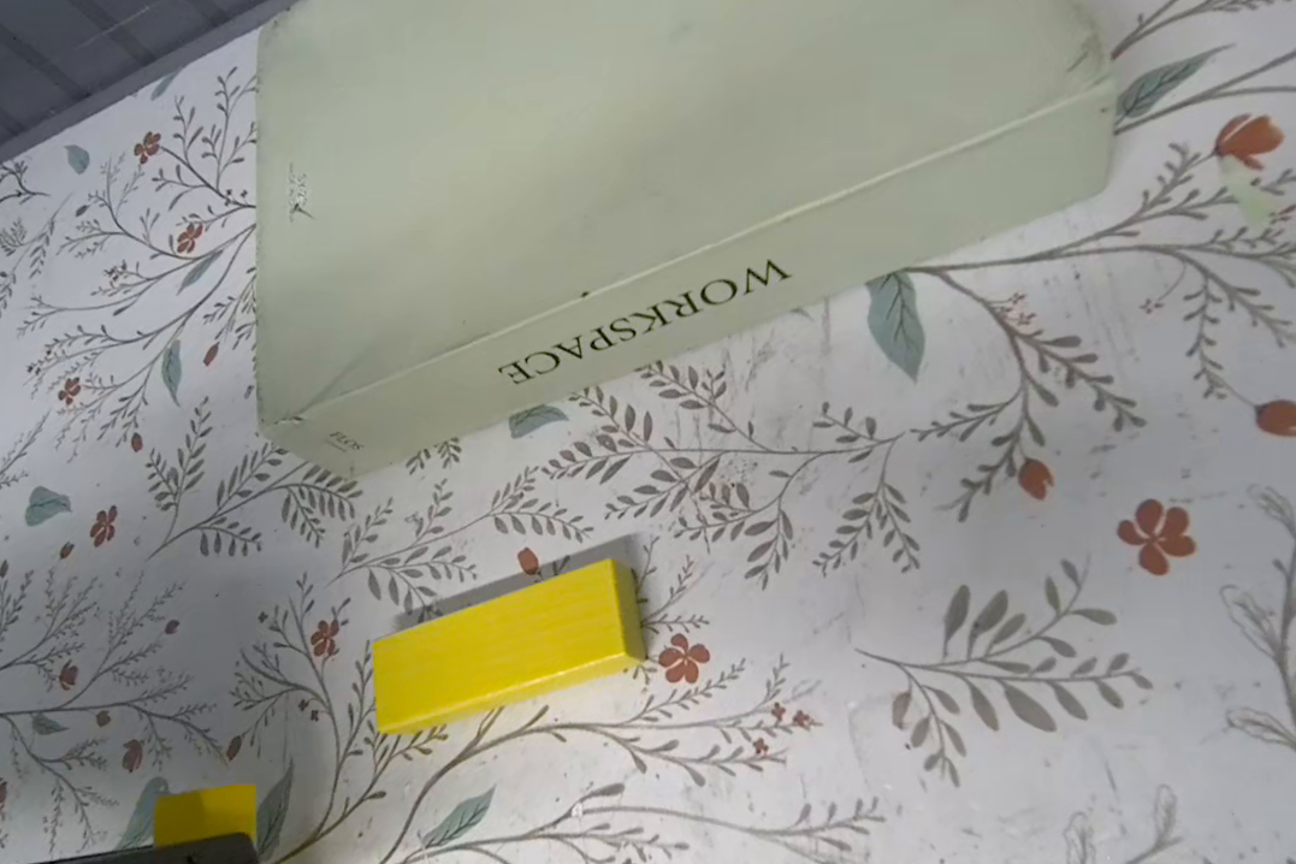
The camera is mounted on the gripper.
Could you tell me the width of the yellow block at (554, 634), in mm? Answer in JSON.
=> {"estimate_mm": 31}
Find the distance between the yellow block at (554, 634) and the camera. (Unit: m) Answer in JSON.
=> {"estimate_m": 0.242}
